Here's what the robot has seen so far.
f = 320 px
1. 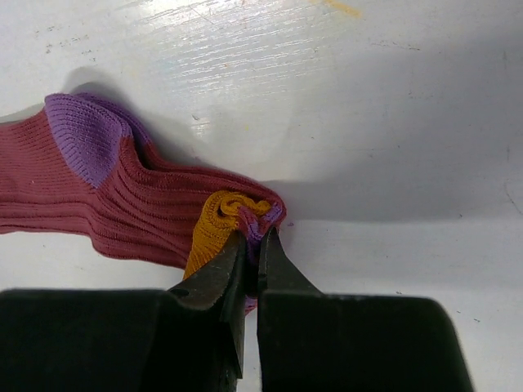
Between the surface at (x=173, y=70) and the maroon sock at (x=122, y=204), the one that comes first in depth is the surface at (x=173, y=70).
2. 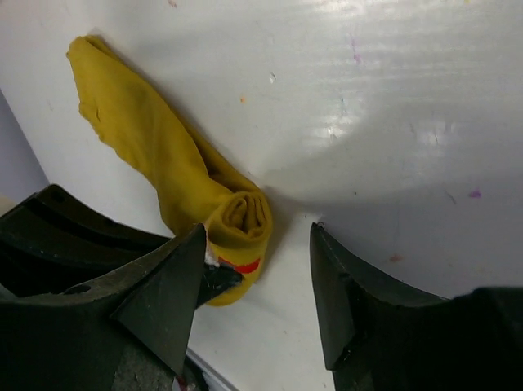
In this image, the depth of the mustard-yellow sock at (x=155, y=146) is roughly 7.0 in.
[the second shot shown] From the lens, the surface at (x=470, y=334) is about 1.4 in away.
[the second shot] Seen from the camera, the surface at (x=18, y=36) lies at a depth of 12.1 in.
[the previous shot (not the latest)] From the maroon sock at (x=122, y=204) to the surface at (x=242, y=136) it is 3.0 in.
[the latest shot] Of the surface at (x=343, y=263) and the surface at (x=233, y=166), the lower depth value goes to the surface at (x=343, y=263).
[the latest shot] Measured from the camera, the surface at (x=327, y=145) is 4.8 in away.
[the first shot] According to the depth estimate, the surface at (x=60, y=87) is 5.9 in from the camera.
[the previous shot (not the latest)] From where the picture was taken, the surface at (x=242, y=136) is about 5.4 in away.
